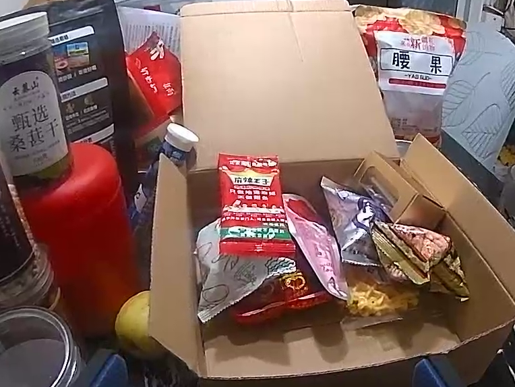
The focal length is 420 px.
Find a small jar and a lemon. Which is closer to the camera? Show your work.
Small jar: pixel (11, 54), depth: about 19.7 cm
Lemon: pixel (131, 325), depth: about 31.1 cm
Comparison: 19.7 < 31.1
Closer: small jar
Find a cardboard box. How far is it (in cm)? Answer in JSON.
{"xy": [280, 78], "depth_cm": 44.7}
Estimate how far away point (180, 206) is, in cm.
34.7
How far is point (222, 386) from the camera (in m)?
0.23
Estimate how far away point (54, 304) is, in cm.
26.5
